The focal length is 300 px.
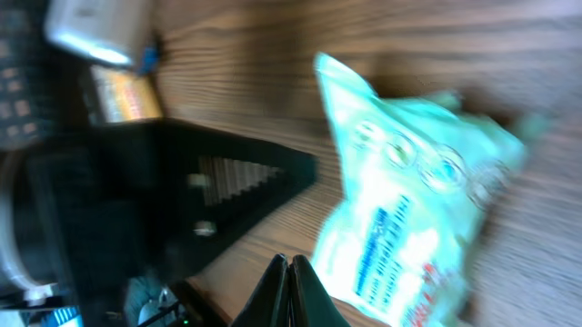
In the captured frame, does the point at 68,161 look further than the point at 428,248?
No

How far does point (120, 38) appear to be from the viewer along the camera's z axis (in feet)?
0.346

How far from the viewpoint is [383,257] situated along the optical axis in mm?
123

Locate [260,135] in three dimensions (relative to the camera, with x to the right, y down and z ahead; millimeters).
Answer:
(-21, -20, 219)

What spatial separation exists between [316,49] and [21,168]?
13.7cm

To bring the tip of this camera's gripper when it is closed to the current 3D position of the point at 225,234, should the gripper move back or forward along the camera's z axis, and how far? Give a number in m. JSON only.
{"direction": "forward", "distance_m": 0.032}

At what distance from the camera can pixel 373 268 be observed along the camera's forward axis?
0.127 meters

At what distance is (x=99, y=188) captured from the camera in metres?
0.089

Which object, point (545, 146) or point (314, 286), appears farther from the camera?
point (545, 146)

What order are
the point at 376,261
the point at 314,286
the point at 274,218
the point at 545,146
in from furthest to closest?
the point at 274,218
the point at 376,261
the point at 545,146
the point at 314,286

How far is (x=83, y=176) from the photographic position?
84 millimetres

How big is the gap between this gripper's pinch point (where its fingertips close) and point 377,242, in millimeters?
47

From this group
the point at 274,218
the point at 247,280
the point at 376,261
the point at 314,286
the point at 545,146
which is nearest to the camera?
the point at 314,286

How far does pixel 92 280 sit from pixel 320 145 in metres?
0.128

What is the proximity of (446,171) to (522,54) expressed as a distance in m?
0.047

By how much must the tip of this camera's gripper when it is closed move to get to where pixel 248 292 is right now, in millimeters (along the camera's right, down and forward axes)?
(-42, 103, 219)

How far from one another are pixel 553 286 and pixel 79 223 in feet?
0.545

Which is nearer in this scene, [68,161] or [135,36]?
[68,161]

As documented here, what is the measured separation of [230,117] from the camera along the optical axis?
0.242m

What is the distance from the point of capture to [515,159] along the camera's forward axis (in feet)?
0.328

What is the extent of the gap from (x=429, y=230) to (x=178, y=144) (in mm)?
99

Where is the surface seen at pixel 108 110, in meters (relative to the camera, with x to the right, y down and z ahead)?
(-0.211, -0.061, 0.343)

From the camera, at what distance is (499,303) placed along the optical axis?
0.127m

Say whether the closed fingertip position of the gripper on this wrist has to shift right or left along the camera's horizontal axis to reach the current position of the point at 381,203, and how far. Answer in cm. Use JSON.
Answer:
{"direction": "right", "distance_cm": 3.7}

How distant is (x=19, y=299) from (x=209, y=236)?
0.227ft

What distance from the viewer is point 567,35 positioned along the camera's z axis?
90 mm

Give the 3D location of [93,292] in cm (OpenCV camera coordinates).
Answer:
(-5.8, 3.9, 8.7)
